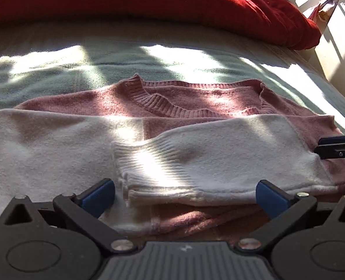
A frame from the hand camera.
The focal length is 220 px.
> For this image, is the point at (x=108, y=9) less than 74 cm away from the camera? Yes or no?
yes
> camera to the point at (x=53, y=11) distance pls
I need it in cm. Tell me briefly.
In camera coordinates, the point at (x=53, y=11) has a depth of 36.3 cm.
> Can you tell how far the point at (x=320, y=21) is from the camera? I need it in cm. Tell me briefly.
From the viewpoint of this photo, the point at (x=320, y=21) is 135.1 cm away.
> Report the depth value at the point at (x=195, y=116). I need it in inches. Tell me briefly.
In camera coordinates, the point at (x=195, y=116) has a depth of 9.5 in.
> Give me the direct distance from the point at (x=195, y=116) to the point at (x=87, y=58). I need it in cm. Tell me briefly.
The distance separating the point at (x=195, y=116) and the point at (x=87, y=58) is roughly 19.9 cm.
